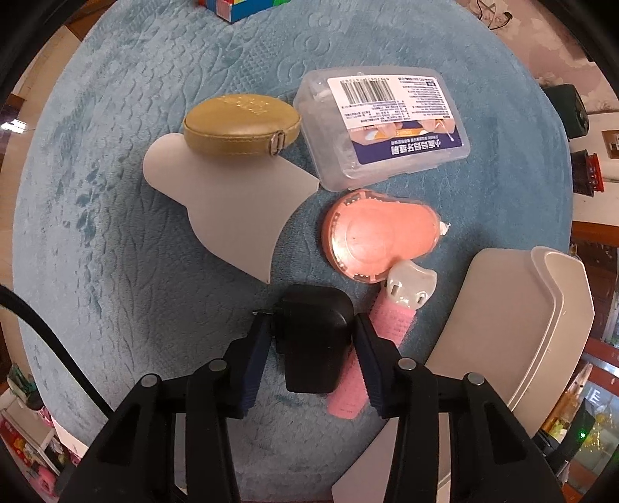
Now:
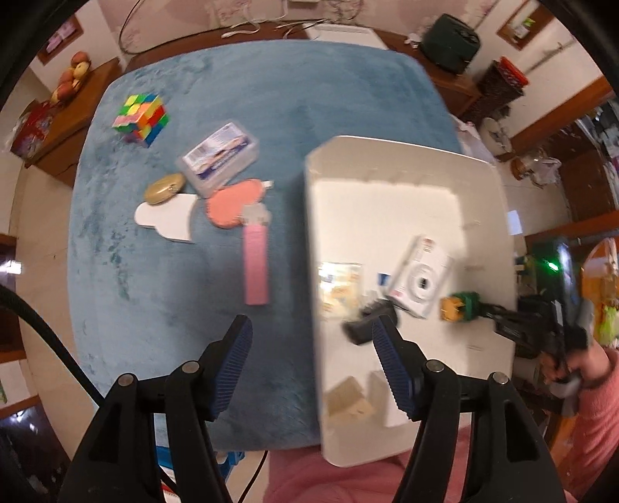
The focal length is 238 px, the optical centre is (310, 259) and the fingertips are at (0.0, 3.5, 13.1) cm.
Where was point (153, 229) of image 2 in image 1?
[179, 207]
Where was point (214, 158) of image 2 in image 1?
[397, 130]
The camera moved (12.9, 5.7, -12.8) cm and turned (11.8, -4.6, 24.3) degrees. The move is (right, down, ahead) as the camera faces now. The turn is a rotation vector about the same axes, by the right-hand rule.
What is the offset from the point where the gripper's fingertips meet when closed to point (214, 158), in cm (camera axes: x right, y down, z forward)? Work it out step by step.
Match in image 1: (397, 130)
Lens distortion: too large to triangulate
Estimated depth: about 22.8 cm
Right of the camera: about -10.4 cm
Down from the camera: about -11.0 cm
Offset = (right, down, depth) - fingertips = (-10.4, -11.0, 22.8) - (0.0, 3.5, 13.1) = (-10.4, -14.5, 9.7) cm
Is that point where the fingertips would close? no
